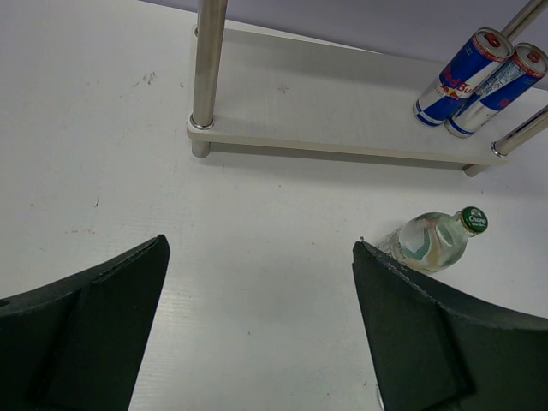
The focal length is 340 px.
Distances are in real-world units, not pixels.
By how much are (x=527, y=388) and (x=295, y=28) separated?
2.197ft

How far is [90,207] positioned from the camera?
0.405m

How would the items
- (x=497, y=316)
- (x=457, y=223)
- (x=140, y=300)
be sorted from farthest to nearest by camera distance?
(x=457, y=223) → (x=140, y=300) → (x=497, y=316)

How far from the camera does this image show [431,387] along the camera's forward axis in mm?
76

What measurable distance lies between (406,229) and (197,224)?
0.252 metres

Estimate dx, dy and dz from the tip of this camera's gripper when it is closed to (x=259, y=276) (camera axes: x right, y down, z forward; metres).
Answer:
(-0.011, 0.067, 0.268)

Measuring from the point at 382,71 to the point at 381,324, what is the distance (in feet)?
1.713

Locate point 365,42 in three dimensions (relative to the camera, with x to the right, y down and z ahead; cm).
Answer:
(17.8, -31.9, 64.1)

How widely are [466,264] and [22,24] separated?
75.2 cm

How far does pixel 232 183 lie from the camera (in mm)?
464

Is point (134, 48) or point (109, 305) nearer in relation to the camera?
point (109, 305)

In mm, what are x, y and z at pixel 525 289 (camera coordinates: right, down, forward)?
(382, 124, 502)

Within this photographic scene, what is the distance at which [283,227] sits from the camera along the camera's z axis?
1.488 feet

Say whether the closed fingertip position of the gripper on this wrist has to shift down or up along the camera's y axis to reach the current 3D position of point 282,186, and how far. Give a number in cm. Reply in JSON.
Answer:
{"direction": "up", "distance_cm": 4.8}

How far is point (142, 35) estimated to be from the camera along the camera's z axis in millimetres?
539

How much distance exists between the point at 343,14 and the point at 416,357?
0.641 metres

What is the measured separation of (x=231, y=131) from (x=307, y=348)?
0.279m

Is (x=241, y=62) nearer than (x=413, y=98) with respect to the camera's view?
Yes

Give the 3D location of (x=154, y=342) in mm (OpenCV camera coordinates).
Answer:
(-128, 145, 360)

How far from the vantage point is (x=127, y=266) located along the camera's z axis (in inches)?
4.27

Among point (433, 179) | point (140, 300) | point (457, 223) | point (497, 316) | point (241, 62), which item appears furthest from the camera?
point (433, 179)

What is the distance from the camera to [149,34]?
1.781 ft

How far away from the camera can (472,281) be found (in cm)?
48.6

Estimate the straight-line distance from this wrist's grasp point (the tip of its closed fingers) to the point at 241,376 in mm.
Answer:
274

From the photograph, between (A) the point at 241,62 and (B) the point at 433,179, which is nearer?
(A) the point at 241,62

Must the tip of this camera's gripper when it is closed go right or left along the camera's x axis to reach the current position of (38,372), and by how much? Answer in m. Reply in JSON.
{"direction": "left", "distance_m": 0.043}

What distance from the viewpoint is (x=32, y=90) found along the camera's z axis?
45.3 centimetres
